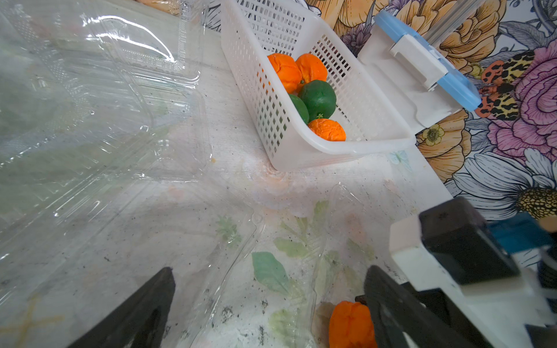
The lid at [453, 82]: left or right of the hand? Tell me briefly.
Right!
The white basket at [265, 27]: left or right of the hand? Tell me briefly.
Left!
In camera terms, does the TCP go up or down to point at the white basket? Tell me briefly.
I'd say up.
Going 70 cm along the direction the fingers point: short of the lid at [453, 82] still? Write 1 for yes and 0 for no.
0
how far is the white basket in front of gripper along the direction its pointing
Tell me briefly.
The white basket: 39.6 cm.
